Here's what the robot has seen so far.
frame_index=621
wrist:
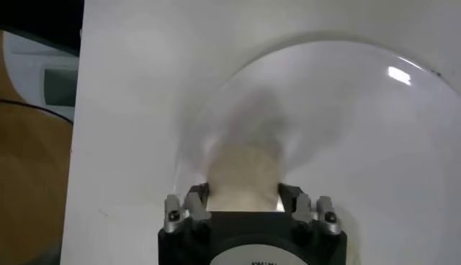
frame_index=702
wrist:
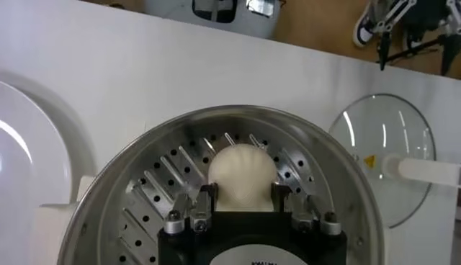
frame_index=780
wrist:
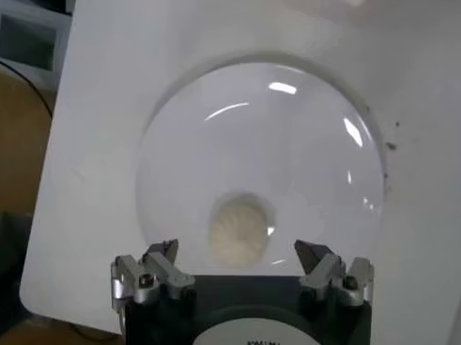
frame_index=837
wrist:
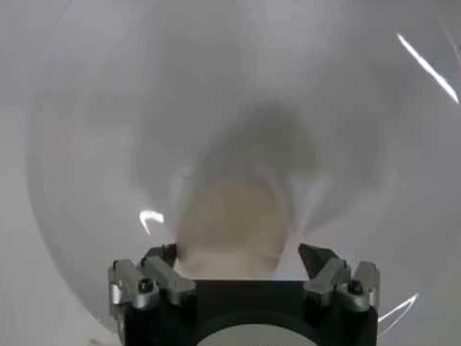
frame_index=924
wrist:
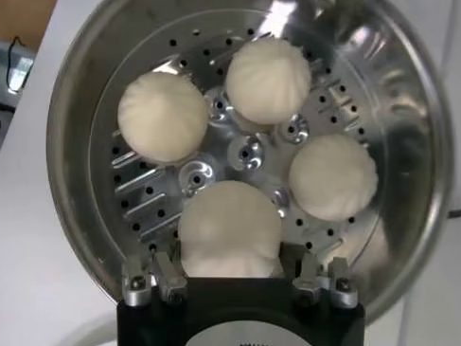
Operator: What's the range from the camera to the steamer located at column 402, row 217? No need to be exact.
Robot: 11 in.
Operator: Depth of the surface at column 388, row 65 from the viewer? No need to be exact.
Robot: 11 in.
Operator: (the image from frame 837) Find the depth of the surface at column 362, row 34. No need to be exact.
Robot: 9 in.
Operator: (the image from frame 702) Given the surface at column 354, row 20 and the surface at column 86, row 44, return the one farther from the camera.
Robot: The surface at column 354, row 20.
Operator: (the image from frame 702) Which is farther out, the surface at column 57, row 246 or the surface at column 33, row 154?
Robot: The surface at column 33, row 154.
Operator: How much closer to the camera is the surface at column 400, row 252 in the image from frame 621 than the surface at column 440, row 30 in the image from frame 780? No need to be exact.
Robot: 6 in.
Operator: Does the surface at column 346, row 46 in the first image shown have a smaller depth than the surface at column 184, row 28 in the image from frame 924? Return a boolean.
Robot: True
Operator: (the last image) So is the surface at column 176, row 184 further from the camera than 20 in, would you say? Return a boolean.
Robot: False
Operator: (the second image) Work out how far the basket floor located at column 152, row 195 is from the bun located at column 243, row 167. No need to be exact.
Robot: 4 in.
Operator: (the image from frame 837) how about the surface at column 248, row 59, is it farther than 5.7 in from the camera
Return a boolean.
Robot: True
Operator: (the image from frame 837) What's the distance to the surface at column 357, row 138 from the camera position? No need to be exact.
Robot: 10 in.
